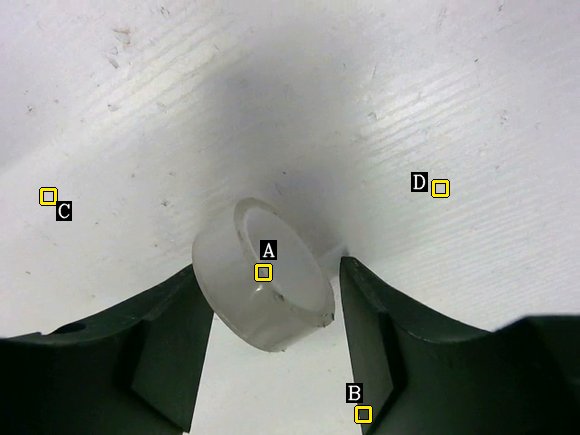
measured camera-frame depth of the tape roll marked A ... 11 cm
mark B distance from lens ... 10 cm
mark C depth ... 13 cm
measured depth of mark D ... 13 cm
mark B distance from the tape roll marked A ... 5 cm
